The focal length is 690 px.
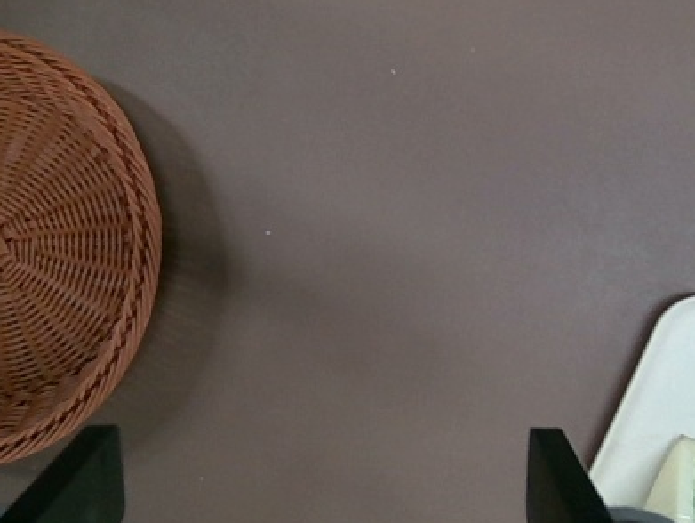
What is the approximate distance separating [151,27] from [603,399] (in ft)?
1.339

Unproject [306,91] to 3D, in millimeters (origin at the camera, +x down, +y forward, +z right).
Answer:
(-119, 480, -29)

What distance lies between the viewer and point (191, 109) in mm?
494

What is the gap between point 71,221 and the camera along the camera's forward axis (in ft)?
1.627

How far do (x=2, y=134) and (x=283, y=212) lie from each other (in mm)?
211

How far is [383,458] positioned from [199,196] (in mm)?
223

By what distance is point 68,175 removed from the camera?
49.4cm

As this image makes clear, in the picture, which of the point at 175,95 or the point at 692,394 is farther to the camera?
the point at 175,95

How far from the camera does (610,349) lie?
45.0 centimetres

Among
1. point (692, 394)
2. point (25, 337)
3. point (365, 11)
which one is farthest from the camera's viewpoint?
point (25, 337)

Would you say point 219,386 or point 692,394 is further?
point 219,386

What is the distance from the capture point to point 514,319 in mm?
460

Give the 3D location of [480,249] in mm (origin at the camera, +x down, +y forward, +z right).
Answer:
(-8, 462, 90)

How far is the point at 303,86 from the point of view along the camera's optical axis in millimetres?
480

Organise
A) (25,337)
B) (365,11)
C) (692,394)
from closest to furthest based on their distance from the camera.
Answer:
(692,394) → (365,11) → (25,337)

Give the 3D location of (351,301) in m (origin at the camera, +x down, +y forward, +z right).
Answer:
(0.027, 0.480, 0.003)

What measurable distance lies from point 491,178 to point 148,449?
31.0cm

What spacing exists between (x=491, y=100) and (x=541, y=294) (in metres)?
0.135

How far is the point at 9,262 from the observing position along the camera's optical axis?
1.649ft

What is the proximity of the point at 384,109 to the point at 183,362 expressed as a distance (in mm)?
228

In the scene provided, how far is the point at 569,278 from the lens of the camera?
0.453 m

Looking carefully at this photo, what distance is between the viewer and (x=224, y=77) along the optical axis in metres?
0.489

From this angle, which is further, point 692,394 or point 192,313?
point 192,313
